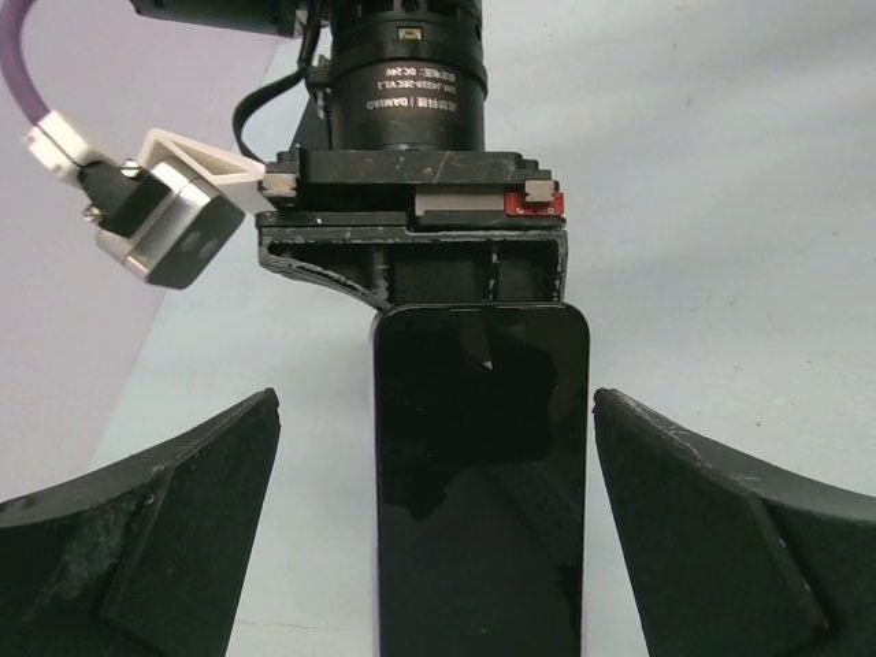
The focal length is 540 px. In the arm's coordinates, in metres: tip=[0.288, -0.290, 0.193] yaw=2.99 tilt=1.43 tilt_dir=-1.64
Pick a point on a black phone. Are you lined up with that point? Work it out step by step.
Black phone: pixel (482, 397)
Spot straight below the gripper: (480, 427)
Offset right in the image ≈ 0.003 m
Offset up in the image ≈ 0.009 m
Image right, in the arm's axes = (cos(yaw), sin(yaw)) = (cos(2.99), sin(2.99)) = (-0.989, 0.151)
Image up, in the arm's axes = (-sin(yaw), cos(yaw)) = (-0.151, -0.989)
Move = offset right × image right + offset up × image up = 0.003 × (-0.989, 0.151) + 0.009 × (-0.151, -0.989) = (-0.004, -0.008) m
New position = tip + move = (0.288, -0.290) + (-0.004, -0.008) = (0.284, -0.298) m
Length of the move = √((-0.004)² + (-0.008)²) = 0.009 m
Lined up (within 0.02 m)? 0.009 < 0.02, so yes
